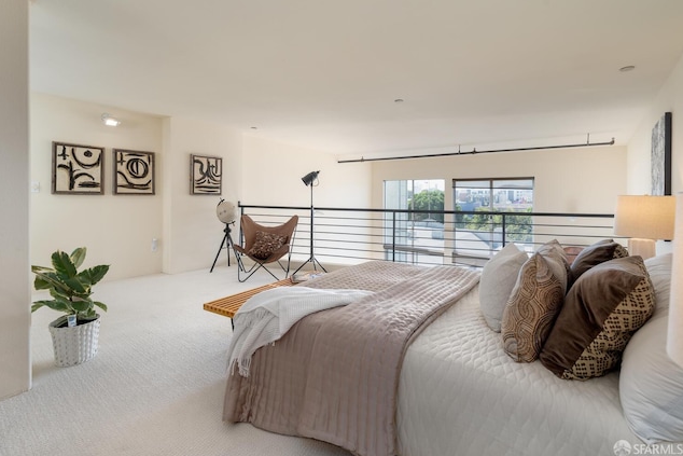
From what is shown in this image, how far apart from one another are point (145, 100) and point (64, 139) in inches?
39.5

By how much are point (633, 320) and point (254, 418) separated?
1483 mm

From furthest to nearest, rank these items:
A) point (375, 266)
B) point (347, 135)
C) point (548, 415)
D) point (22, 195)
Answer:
point (347, 135), point (375, 266), point (22, 195), point (548, 415)

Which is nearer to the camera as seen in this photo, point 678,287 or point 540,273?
point 678,287

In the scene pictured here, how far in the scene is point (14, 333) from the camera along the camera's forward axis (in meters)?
1.87

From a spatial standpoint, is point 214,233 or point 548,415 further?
point 214,233

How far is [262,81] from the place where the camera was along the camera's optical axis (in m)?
3.34

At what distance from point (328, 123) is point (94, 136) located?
288 centimetres

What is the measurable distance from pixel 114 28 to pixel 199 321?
2.22m

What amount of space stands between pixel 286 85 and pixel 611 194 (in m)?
6.11

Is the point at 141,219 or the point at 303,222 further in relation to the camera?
the point at 303,222

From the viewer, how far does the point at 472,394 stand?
1126 millimetres

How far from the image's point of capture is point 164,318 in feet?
10.2

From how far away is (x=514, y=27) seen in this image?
227 centimetres

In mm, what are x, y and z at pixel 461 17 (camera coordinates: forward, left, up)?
(2160, -721, 1260)

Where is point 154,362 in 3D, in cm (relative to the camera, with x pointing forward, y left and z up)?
(226, 118, -85)

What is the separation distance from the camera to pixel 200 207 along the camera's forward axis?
205 inches

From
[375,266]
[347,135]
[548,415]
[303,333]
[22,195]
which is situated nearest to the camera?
[548,415]

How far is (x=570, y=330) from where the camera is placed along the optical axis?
1.08 m

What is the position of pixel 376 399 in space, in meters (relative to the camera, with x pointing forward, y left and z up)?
(1.26, -0.12, -0.60)

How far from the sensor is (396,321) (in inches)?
56.1

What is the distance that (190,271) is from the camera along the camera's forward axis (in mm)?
5073

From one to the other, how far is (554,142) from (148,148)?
247 inches
